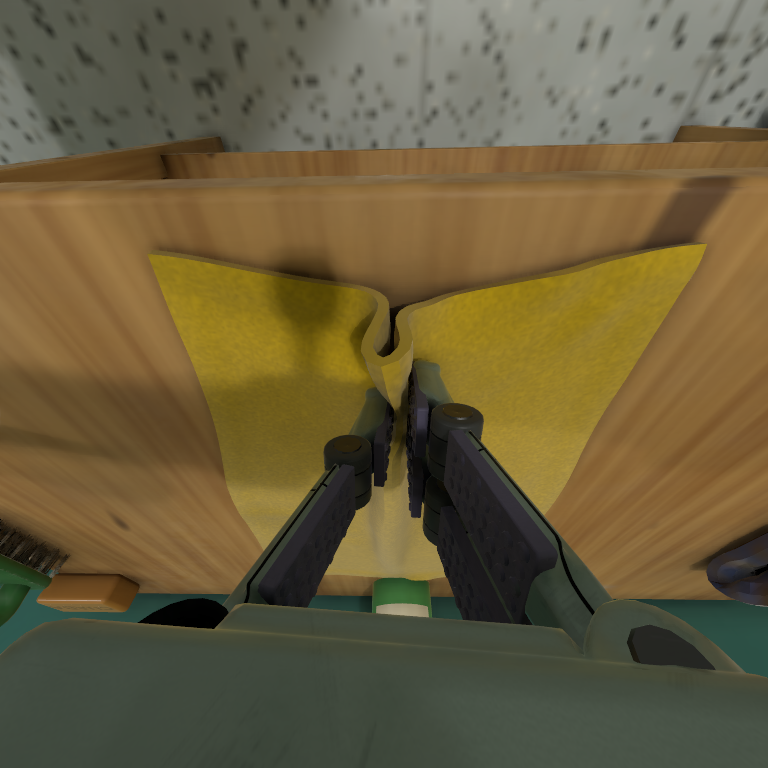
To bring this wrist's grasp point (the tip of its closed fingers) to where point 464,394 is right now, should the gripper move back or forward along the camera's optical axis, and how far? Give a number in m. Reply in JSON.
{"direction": "forward", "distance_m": 0.041}

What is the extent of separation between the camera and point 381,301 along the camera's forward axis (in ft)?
0.40

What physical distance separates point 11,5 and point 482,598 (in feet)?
3.98

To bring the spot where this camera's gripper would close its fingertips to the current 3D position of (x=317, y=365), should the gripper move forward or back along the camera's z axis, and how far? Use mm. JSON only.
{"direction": "forward", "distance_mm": 29}

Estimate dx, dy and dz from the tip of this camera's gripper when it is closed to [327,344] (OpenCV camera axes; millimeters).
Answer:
(-35, -36, 22)

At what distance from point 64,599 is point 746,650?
923 mm

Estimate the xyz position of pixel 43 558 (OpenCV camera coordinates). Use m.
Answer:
(-0.392, 0.201, 0.349)

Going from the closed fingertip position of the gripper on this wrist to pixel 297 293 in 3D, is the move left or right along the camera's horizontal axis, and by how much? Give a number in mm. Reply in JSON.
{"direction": "left", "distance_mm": 45}

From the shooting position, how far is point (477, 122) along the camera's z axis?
702 millimetres

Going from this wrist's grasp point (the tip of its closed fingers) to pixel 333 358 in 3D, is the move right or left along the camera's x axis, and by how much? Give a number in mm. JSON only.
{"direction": "left", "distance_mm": 33}

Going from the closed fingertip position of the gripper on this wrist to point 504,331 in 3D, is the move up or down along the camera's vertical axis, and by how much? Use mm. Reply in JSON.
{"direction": "up", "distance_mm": 41}

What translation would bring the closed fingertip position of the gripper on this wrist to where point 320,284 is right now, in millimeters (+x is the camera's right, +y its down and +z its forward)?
(-34, -59, 1)

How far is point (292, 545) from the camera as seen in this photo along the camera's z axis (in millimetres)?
62

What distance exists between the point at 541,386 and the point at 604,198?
9.1 centimetres

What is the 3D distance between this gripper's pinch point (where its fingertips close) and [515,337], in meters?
0.07

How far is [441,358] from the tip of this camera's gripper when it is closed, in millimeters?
38

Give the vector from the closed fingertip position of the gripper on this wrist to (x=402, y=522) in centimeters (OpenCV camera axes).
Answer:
(0.7, 9.2, 10.8)

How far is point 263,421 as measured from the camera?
0.19m

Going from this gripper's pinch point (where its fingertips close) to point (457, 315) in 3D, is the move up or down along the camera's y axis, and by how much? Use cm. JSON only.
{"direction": "up", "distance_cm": 4.6}

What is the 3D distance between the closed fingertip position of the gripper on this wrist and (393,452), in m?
0.02
